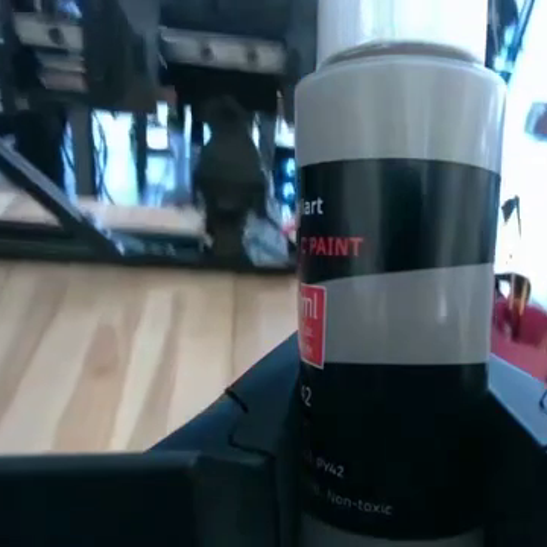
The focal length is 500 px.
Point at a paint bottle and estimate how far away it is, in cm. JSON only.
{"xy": [397, 259], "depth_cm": 6.9}
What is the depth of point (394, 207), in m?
0.069
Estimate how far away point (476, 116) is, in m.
0.070
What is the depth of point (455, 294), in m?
0.071
